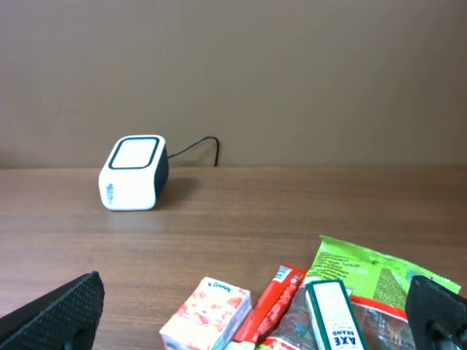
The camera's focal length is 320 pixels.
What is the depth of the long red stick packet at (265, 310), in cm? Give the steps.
Real size ≈ 2.5 cm
Endpoints: (257, 304), (279, 319)
Size in pixels = √((279 − 257)² + (319 − 304)²) = 27 px
Depth = focal length × real size ÷ size in pixels = 320 × 2.5 ÷ 27 = 29.6 cm
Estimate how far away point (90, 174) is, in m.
0.639
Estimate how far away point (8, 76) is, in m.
0.611
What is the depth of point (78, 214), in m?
0.502
